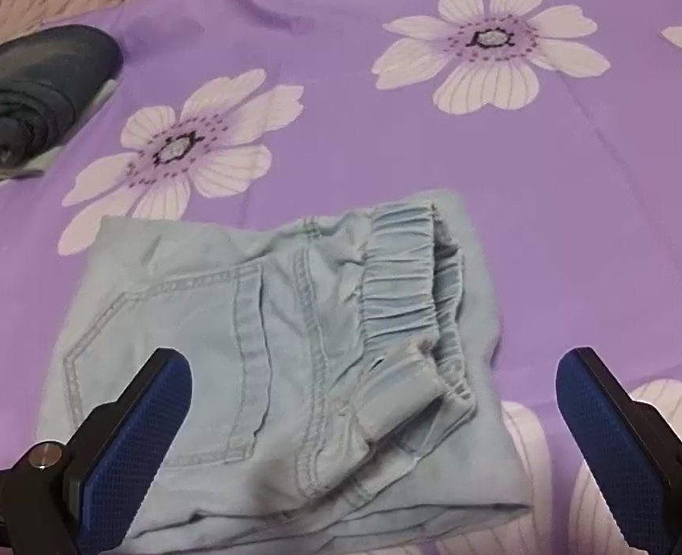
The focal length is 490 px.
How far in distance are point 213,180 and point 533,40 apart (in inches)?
12.85

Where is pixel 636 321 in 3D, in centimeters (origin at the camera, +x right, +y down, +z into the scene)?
(14.7, 2.6, 21.5)

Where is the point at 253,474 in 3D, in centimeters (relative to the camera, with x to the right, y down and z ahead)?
(-3.7, 8.3, 19.2)

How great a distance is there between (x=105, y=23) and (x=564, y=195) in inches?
25.26

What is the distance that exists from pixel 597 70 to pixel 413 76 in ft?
0.551

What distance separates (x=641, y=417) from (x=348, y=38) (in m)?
0.492

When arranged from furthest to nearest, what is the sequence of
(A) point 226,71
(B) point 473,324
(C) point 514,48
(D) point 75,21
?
(D) point 75,21 → (A) point 226,71 → (C) point 514,48 → (B) point 473,324

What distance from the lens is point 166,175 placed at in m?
0.404

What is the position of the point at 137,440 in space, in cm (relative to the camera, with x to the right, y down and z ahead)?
(-4.1, 3.4, 9.0)

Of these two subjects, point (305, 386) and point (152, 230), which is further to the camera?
point (152, 230)

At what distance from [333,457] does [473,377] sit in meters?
0.066

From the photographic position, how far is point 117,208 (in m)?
0.388

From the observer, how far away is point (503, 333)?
0.761 feet

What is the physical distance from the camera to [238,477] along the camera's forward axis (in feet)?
0.639

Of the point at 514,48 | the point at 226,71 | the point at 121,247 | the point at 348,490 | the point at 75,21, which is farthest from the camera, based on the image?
the point at 75,21

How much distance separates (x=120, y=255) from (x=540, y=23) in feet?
1.473

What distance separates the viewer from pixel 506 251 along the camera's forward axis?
10.50 inches

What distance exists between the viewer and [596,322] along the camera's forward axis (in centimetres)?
22.2

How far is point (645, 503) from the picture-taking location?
0.068 m

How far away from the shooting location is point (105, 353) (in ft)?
0.798

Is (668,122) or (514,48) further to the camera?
(514,48)

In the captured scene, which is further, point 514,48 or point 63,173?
point 63,173

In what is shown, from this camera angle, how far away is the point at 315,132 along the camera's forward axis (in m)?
0.387
